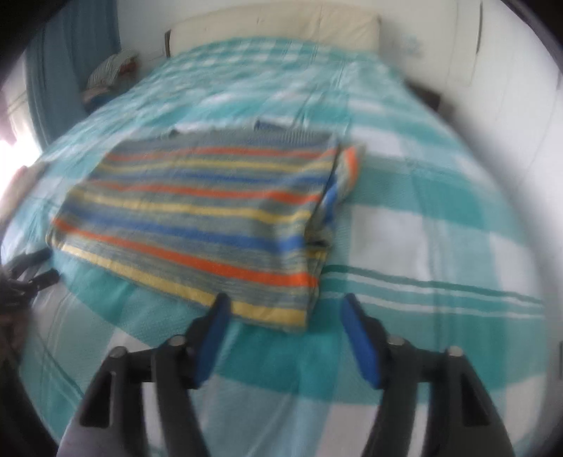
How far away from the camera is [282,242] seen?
0.156m

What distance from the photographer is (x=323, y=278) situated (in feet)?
0.469

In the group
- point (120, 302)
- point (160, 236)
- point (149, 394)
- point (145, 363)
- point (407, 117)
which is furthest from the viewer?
point (407, 117)

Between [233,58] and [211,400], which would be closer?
[211,400]

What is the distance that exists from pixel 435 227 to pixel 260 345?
0.176 m

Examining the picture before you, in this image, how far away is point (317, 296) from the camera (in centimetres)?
13.6

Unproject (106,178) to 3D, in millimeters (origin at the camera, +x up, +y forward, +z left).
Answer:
(94, 231, 270)

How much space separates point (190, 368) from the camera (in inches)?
2.39

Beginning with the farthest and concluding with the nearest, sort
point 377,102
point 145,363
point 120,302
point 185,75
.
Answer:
point 185,75, point 377,102, point 120,302, point 145,363

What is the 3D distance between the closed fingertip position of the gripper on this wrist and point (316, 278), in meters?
0.026

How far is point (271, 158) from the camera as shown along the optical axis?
22.5cm

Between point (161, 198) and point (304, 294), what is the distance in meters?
0.173

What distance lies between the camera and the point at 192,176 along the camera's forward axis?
0.213 meters

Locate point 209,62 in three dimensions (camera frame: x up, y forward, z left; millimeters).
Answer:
(1080, 915, 463)

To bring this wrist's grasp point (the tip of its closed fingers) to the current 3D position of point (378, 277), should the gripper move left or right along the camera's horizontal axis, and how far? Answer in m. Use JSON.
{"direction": "right", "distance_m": 0.063}

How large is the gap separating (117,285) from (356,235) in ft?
0.652

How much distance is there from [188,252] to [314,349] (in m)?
0.113

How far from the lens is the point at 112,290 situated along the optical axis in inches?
5.22

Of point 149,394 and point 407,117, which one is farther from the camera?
point 407,117

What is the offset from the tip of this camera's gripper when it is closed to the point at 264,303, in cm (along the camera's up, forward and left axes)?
(-0.2, 0.1, 1.5)

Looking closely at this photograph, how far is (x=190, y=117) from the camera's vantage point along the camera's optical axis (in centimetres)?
33.8

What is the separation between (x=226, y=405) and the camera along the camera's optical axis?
0.300ft

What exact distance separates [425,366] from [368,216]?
5.26 inches

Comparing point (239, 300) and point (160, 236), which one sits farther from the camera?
point (160, 236)

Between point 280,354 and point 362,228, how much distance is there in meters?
0.112

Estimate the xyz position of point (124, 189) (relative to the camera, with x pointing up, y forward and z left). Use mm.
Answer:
(65, 211, 204)

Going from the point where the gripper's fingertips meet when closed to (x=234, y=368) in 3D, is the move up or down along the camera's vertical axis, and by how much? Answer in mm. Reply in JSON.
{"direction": "down", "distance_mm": 37}
